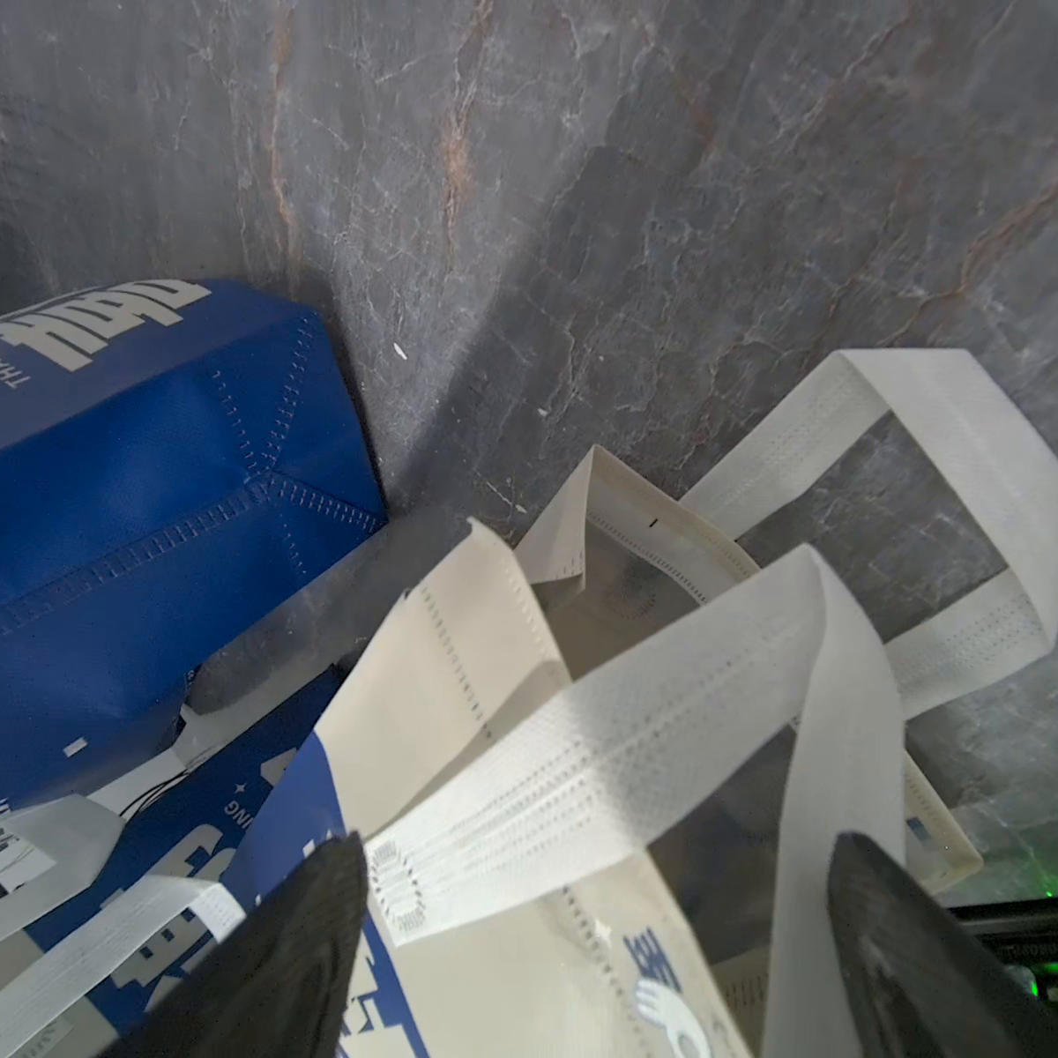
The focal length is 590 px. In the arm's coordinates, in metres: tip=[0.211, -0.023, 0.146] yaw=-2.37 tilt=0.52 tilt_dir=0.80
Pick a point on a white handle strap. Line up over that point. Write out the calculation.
White handle strap: at (987, 637)
Where the gripper would land: (600, 863)
Gap right in the picture ≈ 0.062 m
Gap up in the picture ≈ -0.028 m, after correcting for the viewing angle (in raw pixels, the point is above the landing spot)
Picture right, in the arm's axes = (cos(yaw), sin(yaw)) = (cos(-2.37), sin(-2.37)) = (-0.717, -0.697)
Picture up, in the arm's axes = (-sin(yaw), cos(yaw)) = (0.697, -0.717)
Move = gap right × picture right + gap up × picture up = 0.062 × (-0.717, -0.697) + (-0.028) × (0.697, -0.717) = (-0.064, -0.023) m
New position = tip + move = (0.211, -0.023) + (-0.064, -0.023) = (0.147, -0.046) m
Distance to move = √((-0.064)² + (-0.023)²) = 0.068 m
Lined up already (within 0.02 m)? 0.068 ≥ 0.02, so no
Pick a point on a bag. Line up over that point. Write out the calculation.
Bag: at (52, 494)
Where the gripper would land: (600, 863)
Gap right in the picture ≈ -0.227 m
Gap up in the picture ≈ 0.003 m
Picture right, in the arm's axes = (cos(yaw), sin(yaw)) = (cos(-2.37), sin(-2.37)) = (-0.717, -0.697)
Picture up, in the arm's axes = (-sin(yaw), cos(yaw)) = (0.697, -0.717)
Move = gap right × picture right + gap up × picture up = -0.227 × (-0.717, -0.697) + 0.003 × (0.697, -0.717) = (0.165, 0.156) m
New position = tip + move = (0.211, -0.023) + (0.165, 0.156) = (0.376, 0.133) m
Distance to move = √(0.165² + 0.156²) = 0.227 m
Lined up already (within 0.02 m)? 0.227 ≥ 0.02, so no
